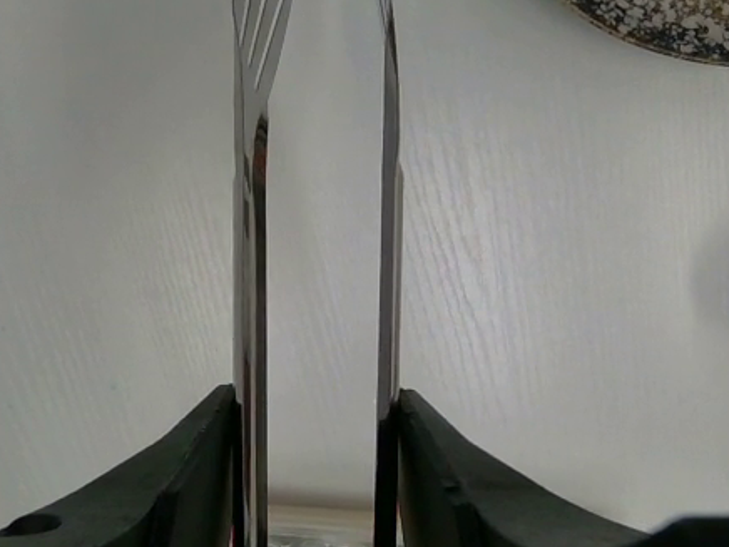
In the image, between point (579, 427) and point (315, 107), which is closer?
point (315, 107)

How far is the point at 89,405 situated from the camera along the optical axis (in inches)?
11.93

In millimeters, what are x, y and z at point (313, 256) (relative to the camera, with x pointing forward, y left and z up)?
(291, 23, 7)

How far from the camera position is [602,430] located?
321mm

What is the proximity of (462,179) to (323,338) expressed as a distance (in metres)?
0.09

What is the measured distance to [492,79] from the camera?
0.910 feet

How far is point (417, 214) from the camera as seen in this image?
0.29 metres

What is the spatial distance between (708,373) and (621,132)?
0.12 meters

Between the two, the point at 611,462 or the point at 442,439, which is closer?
the point at 442,439

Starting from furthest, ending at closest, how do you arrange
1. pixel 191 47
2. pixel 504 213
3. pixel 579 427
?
1. pixel 579 427
2. pixel 504 213
3. pixel 191 47

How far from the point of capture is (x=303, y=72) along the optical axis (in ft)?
0.89

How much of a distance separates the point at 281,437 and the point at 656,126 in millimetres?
218

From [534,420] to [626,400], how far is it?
45 millimetres

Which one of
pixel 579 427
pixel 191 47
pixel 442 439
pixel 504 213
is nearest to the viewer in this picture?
pixel 442 439

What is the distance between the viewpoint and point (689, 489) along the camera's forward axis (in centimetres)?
33.2

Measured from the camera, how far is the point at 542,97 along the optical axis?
0.28 metres

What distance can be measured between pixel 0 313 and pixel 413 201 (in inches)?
7.69

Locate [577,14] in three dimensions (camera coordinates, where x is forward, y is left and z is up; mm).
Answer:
(273, -85, 104)

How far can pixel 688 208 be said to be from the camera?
0.30 metres

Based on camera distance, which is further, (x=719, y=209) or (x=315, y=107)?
(x=719, y=209)

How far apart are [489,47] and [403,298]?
4.37 inches

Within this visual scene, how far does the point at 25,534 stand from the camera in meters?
0.06

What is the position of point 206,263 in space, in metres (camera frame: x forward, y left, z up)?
(0.290, 0.071, 0.004)
